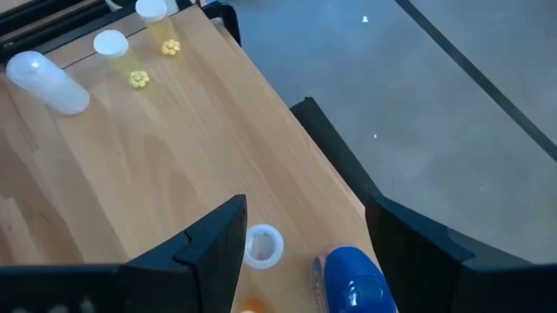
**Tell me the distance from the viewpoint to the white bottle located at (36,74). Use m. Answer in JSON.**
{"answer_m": 0.234}

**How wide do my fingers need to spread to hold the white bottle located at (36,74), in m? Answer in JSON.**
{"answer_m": 0.033}

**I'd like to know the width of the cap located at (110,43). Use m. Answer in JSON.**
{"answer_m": 0.028}

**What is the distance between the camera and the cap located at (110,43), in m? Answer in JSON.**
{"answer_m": 0.241}

